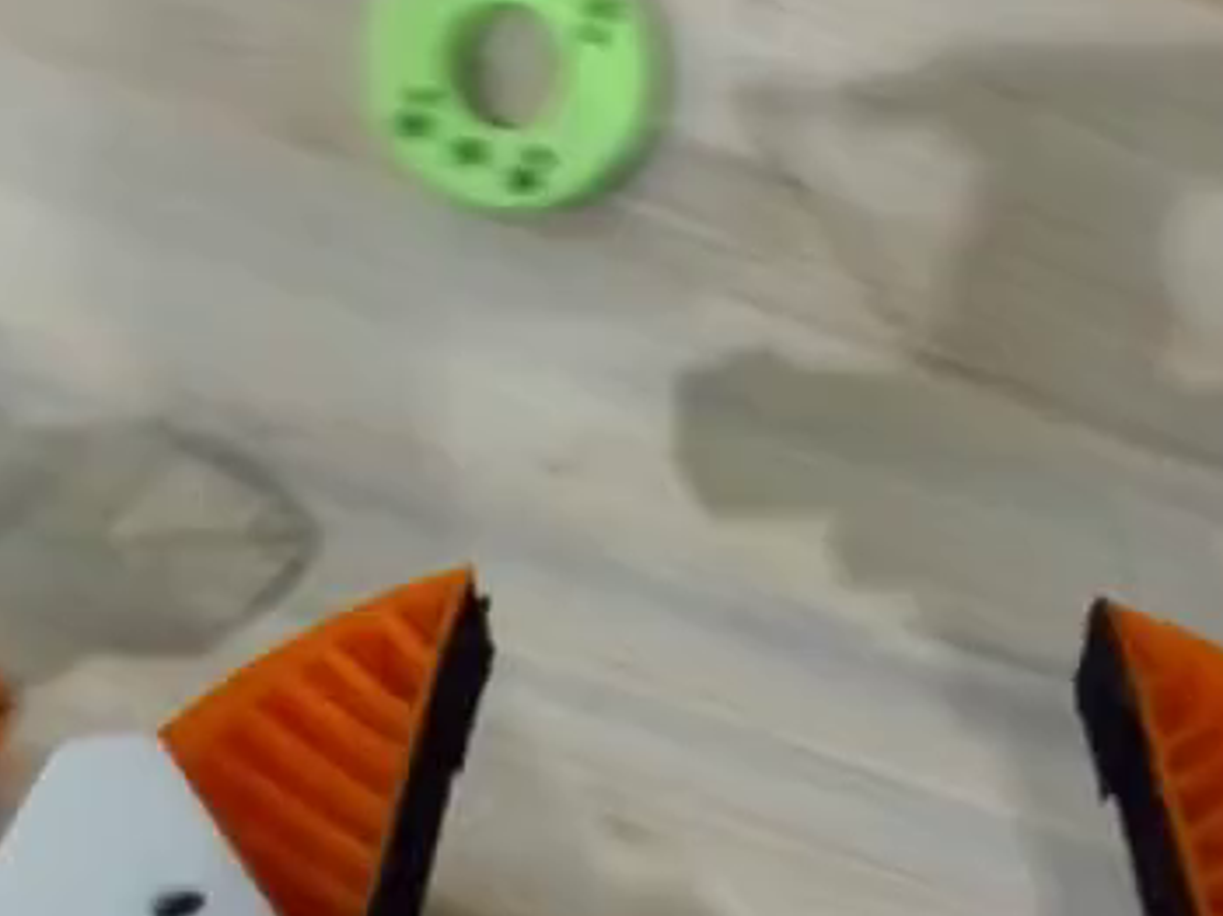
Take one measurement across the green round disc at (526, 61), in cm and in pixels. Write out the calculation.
Actual size ≈ 9.0 cm
Edge pixels: (368, 61), (658, 61)
Size in pixels = 658 - 368 = 290 px
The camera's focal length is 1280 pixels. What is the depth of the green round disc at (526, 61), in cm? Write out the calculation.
Depth = focal length · actual size / size in pixels = 1280 · 9.0 / 290 = 39.7 cm
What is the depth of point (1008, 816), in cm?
47.9
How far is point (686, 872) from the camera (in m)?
0.490
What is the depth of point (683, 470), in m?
0.448
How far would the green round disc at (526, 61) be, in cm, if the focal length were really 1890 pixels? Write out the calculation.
Depth = focal length · actual size / size in pixels = 1890 · 9.0 / 290 = 58.7 cm
